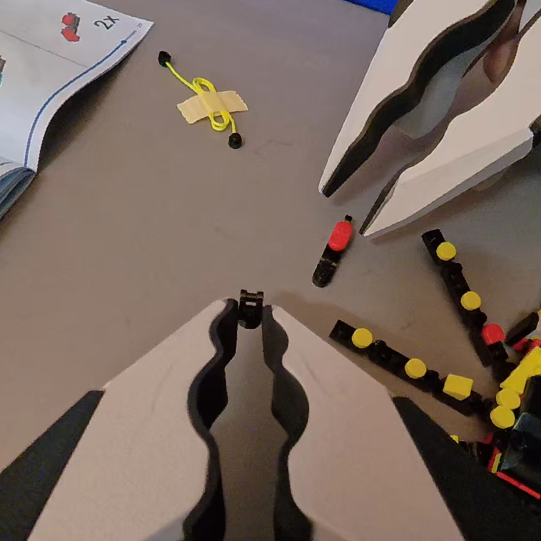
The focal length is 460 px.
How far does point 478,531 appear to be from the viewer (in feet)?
0.21

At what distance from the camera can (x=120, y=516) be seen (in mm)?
64

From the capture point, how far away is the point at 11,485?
0.225 ft

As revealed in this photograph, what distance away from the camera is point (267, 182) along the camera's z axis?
23.5cm

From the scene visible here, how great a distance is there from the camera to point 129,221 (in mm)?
208

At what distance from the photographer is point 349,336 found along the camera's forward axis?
185mm

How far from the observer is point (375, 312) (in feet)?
0.66

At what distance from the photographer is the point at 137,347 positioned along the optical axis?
0.17 m
